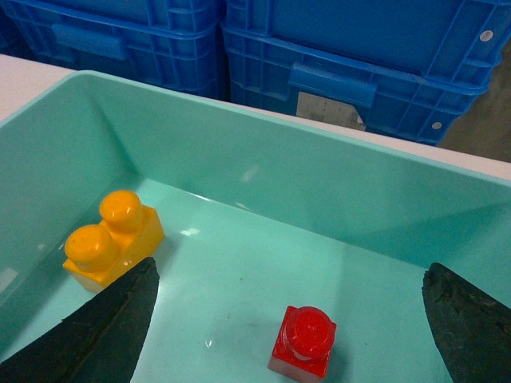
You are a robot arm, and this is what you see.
The gap from the gripper tips to the red block seen at (303,341) is around 84 millimetres.
The hand-frame displacement from the fingertips to the blue box seen at (321,45) is 55 millimetres right, 39 millimetres up and 333 millimetres forward.
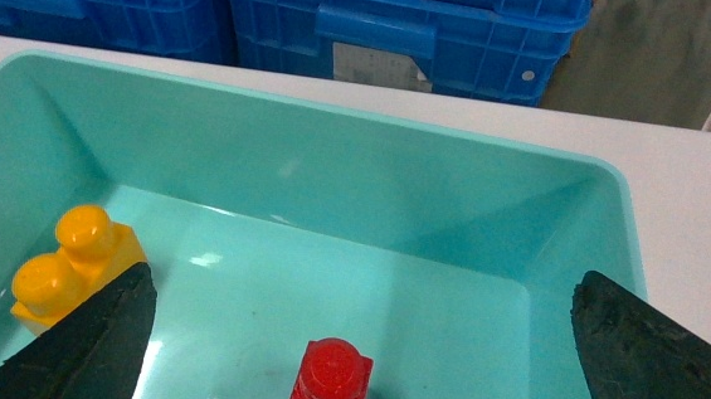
The gap from the gripper tips to the blue box seen at (271,20) is around 409 millimetres.
The hand-frame displacement from the fingertips to the red block seen at (332,394) is 4 millimetres left, 109 millimetres down and 53 millimetres forward.
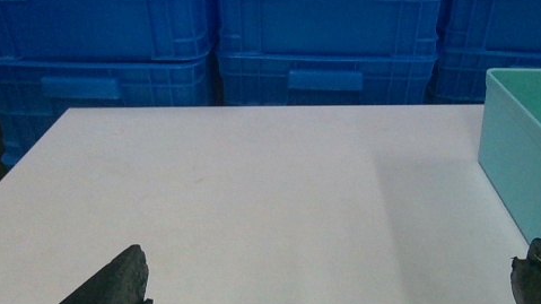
The gap from the gripper tips to the blue box seen at (535,171) is around 325 millimetres.
